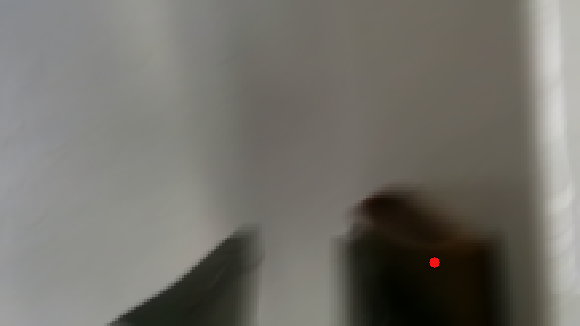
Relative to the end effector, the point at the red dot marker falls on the right.
